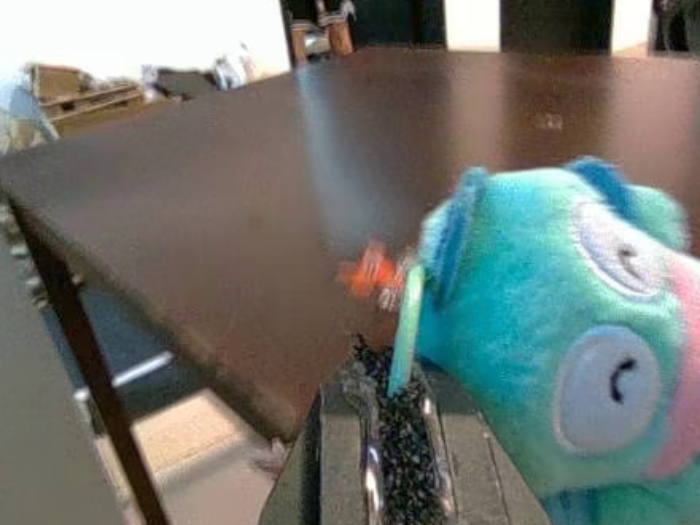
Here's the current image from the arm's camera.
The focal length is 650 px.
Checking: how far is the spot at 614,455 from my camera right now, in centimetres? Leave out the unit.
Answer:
11.2
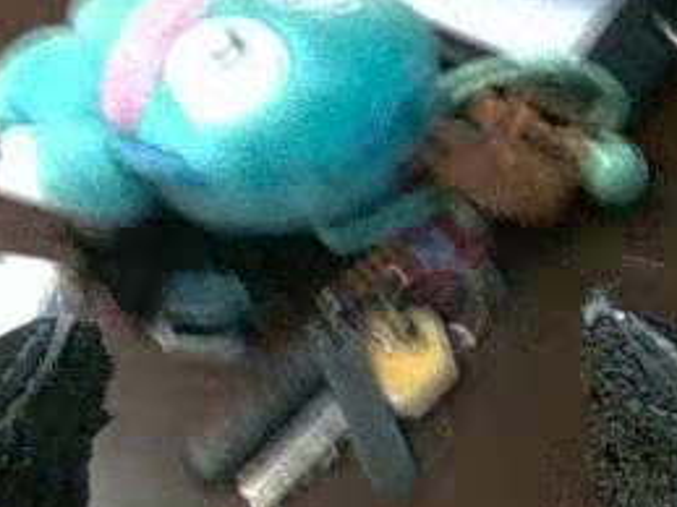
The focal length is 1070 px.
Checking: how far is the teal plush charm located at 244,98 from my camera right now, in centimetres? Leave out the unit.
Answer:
21.4
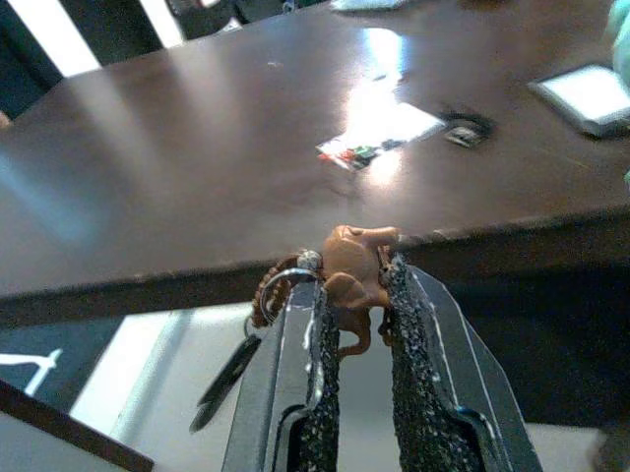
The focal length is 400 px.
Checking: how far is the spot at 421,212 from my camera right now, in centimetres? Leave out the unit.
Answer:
28.5
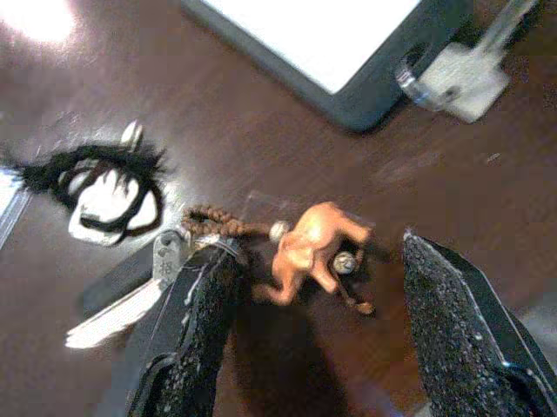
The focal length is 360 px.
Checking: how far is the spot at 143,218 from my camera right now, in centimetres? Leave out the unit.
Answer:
12.6
